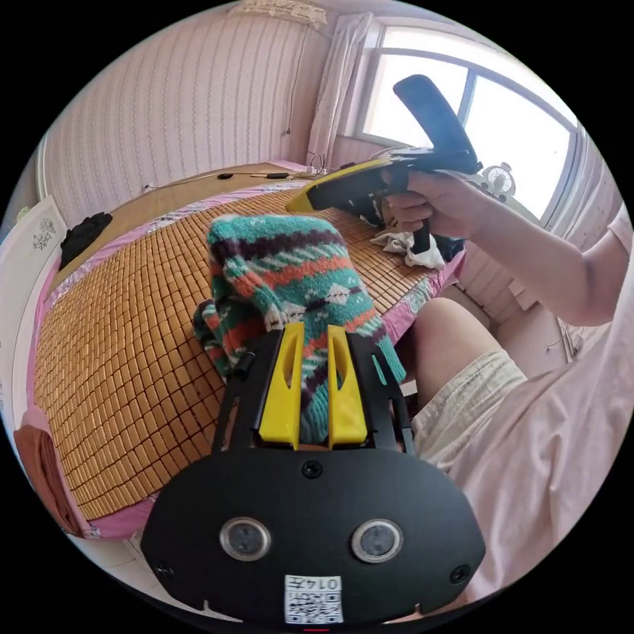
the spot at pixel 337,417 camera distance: 68 millimetres
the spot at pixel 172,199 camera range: 782 millimetres
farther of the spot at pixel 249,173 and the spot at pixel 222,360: the spot at pixel 249,173
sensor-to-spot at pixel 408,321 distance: 486 millimetres
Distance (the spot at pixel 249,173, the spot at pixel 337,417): 1705 millimetres
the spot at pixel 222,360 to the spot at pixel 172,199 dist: 1217 millimetres
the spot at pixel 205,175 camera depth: 1100 millimetres
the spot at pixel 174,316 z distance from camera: 346 millimetres
